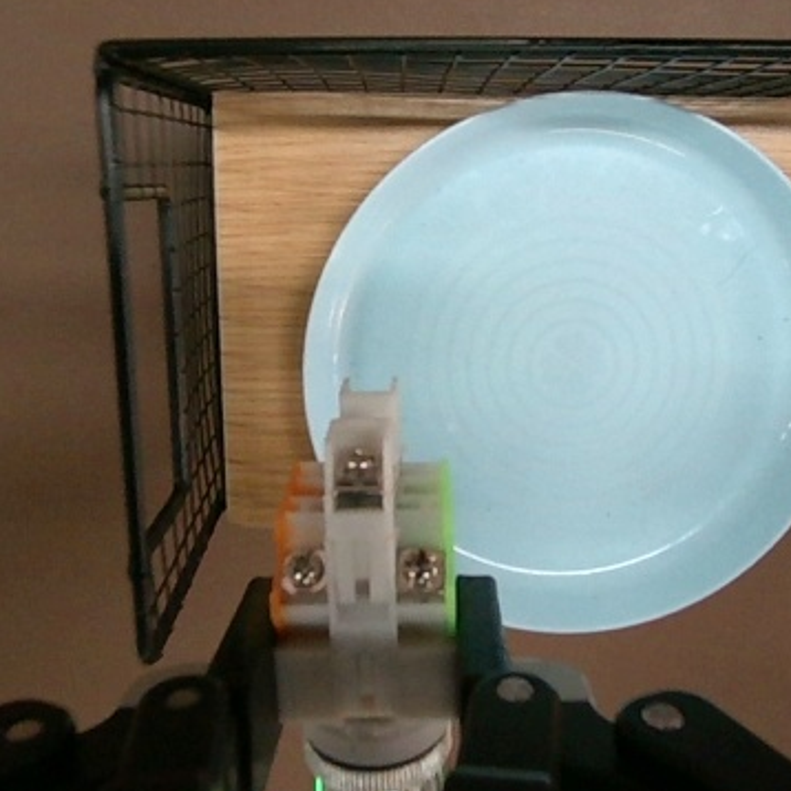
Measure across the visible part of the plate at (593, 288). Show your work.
Actual span ≈ 18.1 cm
Edges: (394, 170), (788, 528)
Apparent span = sqrt((788 - 394)^2 + (528 - 170)^2) = 532 px
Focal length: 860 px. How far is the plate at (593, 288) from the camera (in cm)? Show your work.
Distance from the camera = focal length * actual span / apparent span = 860 * 18.1 / 532 = 29.3 cm
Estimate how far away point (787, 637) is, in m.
0.50
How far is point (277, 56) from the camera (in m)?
0.20
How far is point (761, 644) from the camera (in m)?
0.50
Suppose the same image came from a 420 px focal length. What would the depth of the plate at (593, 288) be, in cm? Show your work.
Distance from the camera = focal length * actual span / apparent span = 420 * 18.1 / 532 = 14.3 cm
